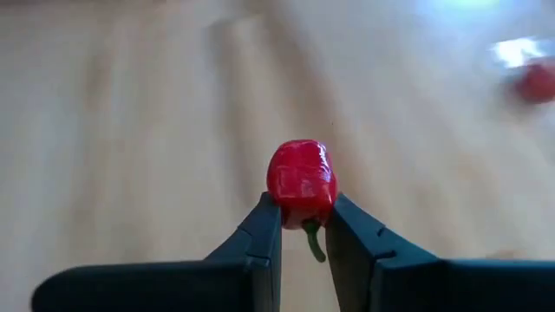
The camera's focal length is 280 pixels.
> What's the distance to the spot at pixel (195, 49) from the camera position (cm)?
The camera is 23.8 centimeters from the spot at pixel (195, 49).
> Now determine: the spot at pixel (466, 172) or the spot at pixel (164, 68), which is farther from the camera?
My answer is the spot at pixel (164, 68).
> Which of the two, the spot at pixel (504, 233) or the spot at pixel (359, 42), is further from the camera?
That's the spot at pixel (359, 42).
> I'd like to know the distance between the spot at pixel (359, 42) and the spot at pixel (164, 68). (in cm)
Just about 17.0 centimeters.
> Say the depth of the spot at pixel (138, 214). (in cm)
17.1 centimeters or so.
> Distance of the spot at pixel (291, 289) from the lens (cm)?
It's roughly 15.6 centimeters from the lens.
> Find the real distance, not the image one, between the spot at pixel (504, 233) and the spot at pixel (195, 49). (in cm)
I get 26.4 centimeters.
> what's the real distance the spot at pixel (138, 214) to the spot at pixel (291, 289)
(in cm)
Around 10.3 centimeters.
